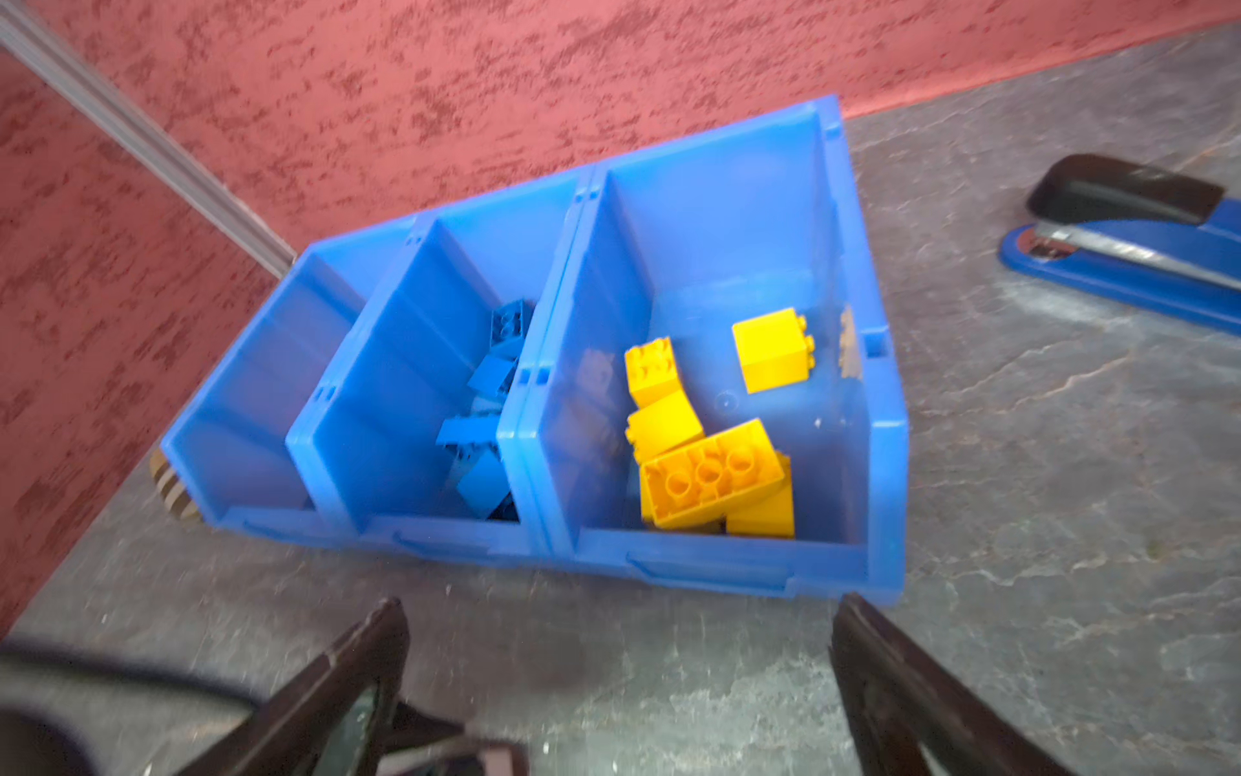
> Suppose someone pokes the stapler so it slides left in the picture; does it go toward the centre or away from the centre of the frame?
toward the centre
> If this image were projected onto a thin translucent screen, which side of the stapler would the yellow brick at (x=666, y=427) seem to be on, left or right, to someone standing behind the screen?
right
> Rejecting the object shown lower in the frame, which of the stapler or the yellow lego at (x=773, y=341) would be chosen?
the stapler
